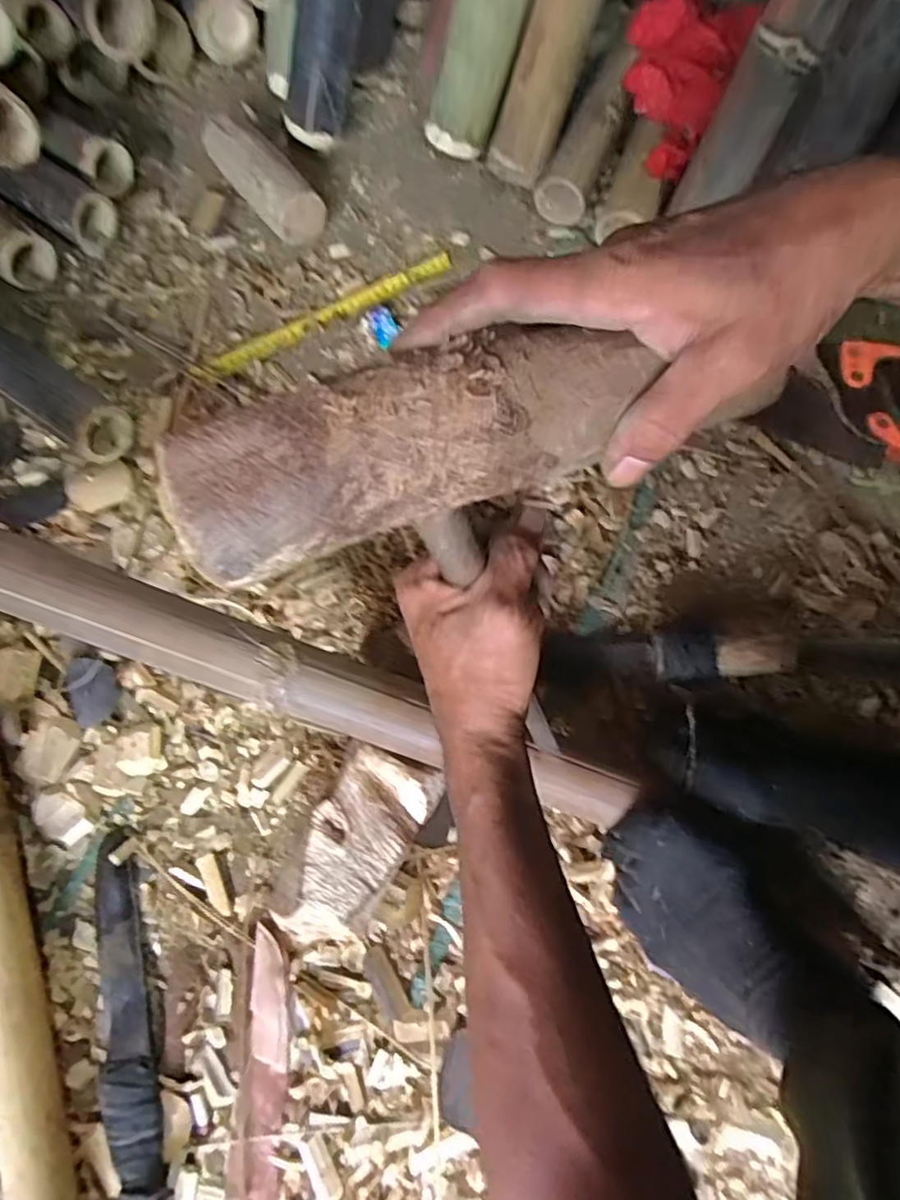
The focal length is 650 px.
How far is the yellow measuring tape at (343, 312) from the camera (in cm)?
67.9
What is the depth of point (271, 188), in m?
0.673
